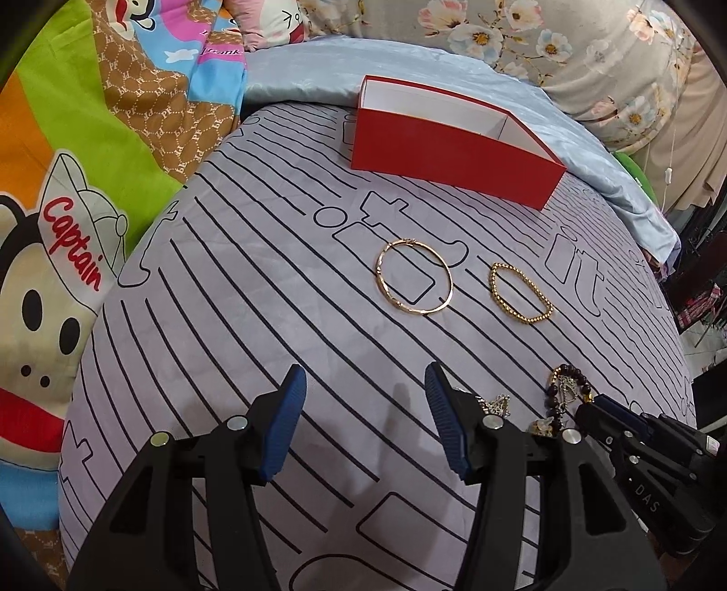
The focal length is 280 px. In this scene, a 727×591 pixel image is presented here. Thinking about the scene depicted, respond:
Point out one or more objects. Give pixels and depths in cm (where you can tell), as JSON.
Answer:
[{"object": "thin gold bangle", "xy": [451, 284]}, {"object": "red box", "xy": [455, 150], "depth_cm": 22.9}, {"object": "gold bead bracelet", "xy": [492, 282]}, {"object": "cartoon blanket", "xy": [68, 137]}]

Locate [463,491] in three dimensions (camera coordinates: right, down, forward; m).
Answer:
(0.053, 0.104, 0.115)

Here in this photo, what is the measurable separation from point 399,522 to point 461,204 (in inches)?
10.00

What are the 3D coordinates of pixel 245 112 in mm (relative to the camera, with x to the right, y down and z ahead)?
(-187, -288, 345)

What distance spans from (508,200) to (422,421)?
256mm

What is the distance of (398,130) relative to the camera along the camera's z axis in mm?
218

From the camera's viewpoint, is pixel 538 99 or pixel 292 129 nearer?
pixel 292 129

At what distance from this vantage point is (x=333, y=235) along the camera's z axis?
198 mm

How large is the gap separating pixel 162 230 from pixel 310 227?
0.406 feet

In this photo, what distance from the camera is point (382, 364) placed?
152 millimetres

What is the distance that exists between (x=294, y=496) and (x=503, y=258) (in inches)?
8.80

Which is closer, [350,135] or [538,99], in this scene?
[350,135]

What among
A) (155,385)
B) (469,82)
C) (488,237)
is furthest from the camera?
(469,82)

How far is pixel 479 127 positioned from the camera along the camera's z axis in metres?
0.356

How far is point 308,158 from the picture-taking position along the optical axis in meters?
0.255

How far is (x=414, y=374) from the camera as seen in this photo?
0.496ft

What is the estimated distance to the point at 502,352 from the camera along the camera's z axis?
6.52 inches

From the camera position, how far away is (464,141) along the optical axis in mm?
219
